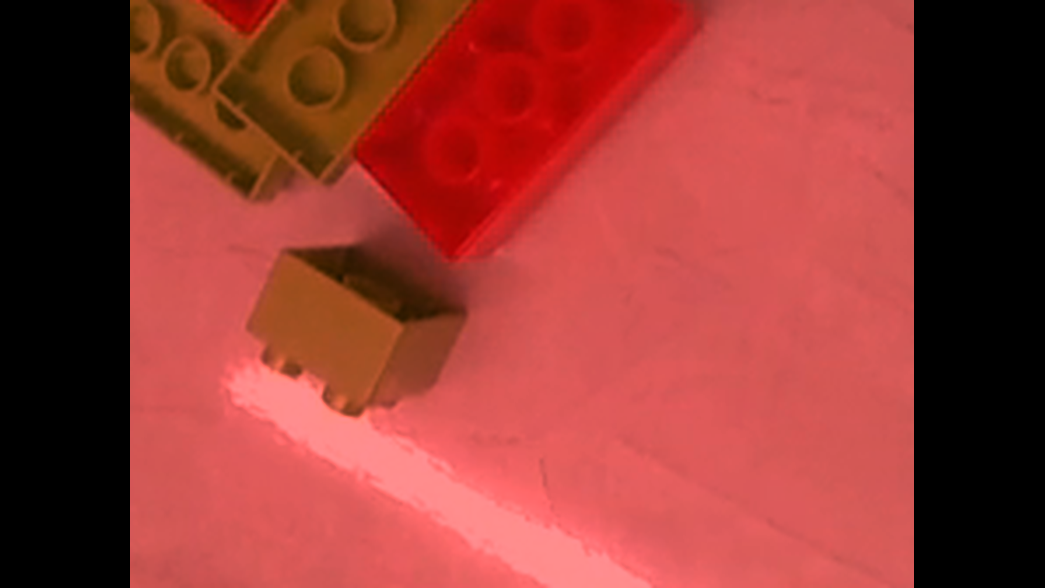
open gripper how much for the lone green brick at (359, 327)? About 41 mm
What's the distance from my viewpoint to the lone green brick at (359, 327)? About 269 mm
